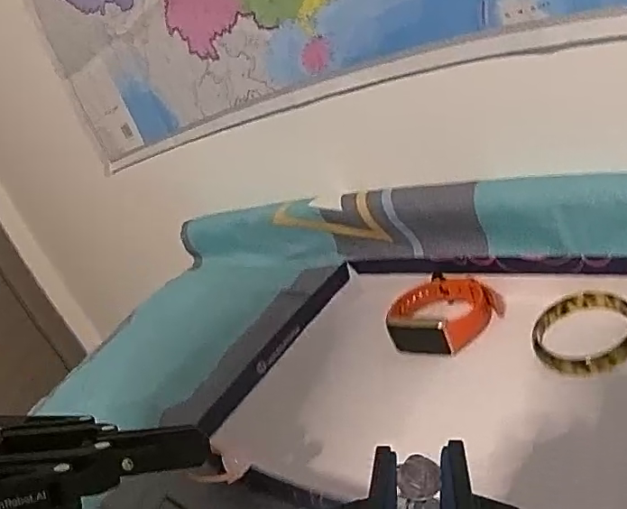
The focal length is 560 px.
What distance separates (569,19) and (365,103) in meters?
0.191

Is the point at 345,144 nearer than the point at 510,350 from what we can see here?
No

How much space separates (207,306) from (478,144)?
1.033ft

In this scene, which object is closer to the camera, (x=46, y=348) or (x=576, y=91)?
(x=576, y=91)

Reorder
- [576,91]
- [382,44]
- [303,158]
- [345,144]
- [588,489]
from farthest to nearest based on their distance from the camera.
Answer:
[303,158] → [345,144] → [382,44] → [576,91] → [588,489]

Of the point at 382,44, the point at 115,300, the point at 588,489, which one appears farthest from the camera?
the point at 115,300

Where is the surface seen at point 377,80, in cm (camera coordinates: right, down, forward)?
(4.7, -14.1, 43.0)

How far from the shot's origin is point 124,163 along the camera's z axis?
0.794 m

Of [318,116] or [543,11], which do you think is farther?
[318,116]

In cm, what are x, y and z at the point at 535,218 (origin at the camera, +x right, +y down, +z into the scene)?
(15.8, -2.8, 37.6)

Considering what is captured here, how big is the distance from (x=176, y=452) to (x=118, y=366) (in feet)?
1.109

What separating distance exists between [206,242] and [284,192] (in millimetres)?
153

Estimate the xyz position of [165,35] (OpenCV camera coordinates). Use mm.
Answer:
(-170, -242, 566)

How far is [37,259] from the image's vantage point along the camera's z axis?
1419 millimetres

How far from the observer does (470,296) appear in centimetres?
34.7

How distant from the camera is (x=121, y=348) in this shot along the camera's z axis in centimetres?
57.4

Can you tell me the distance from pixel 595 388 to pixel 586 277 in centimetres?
7.7

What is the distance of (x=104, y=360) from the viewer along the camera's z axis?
568 mm

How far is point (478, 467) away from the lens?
24.1 centimetres

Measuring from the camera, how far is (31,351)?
4.612ft

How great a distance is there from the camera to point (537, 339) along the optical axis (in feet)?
0.932

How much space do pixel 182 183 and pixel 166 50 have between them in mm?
191

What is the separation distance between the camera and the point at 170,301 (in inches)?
24.52
